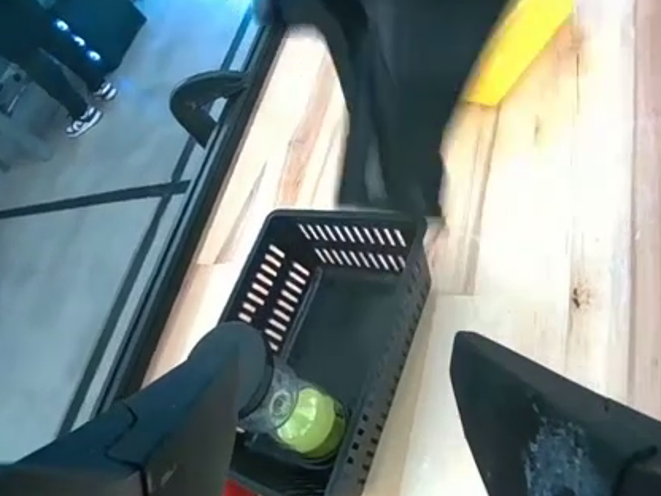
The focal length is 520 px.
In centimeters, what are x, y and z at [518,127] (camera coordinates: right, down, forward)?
(11.9, -7.6, 33.5)

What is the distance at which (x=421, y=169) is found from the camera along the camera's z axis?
0.158 m

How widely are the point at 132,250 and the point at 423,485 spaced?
2.107 metres

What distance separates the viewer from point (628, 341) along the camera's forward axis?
24.1 centimetres

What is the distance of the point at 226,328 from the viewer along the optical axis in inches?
8.96

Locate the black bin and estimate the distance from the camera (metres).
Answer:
[334, 348], 0.317 metres

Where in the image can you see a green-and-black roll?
(299,425)

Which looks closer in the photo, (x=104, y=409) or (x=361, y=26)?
(x=361, y=26)

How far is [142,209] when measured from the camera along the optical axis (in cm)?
228.6

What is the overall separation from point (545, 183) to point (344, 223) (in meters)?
0.119

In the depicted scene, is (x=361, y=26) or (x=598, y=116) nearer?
(x=361, y=26)

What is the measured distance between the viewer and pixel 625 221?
27.1cm

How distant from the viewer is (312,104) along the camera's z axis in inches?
18.40

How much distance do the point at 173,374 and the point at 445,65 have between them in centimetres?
11.4

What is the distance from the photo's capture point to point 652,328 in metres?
0.238

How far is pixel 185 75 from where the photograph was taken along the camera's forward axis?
2769 millimetres

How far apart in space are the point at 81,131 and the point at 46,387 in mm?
1762

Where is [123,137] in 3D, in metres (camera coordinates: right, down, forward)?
(-1.132, -0.602, 2.768)

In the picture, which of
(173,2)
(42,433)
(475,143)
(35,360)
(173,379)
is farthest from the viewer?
(173,2)
